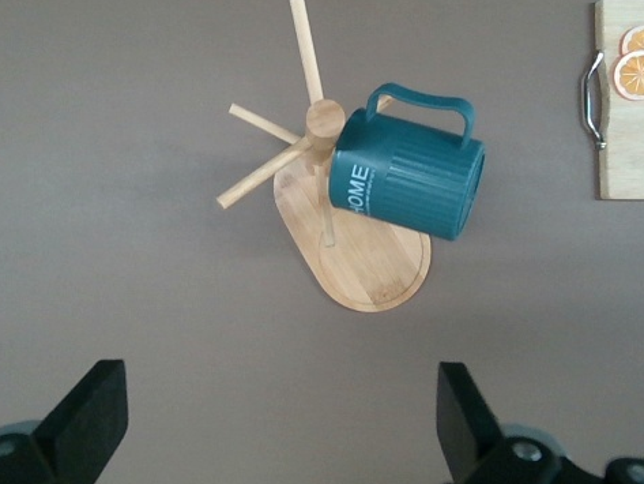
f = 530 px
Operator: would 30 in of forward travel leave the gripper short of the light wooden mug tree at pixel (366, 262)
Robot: No.
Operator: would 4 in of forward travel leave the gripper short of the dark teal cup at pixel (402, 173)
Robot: Yes.
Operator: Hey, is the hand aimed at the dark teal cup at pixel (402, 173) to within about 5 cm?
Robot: No.
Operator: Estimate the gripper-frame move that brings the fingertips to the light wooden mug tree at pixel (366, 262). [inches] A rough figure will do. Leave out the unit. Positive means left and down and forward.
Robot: (-3, 2, 17)
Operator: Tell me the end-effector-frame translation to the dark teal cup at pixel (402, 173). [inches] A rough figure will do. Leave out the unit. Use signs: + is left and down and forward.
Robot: (-3, -2, 8)
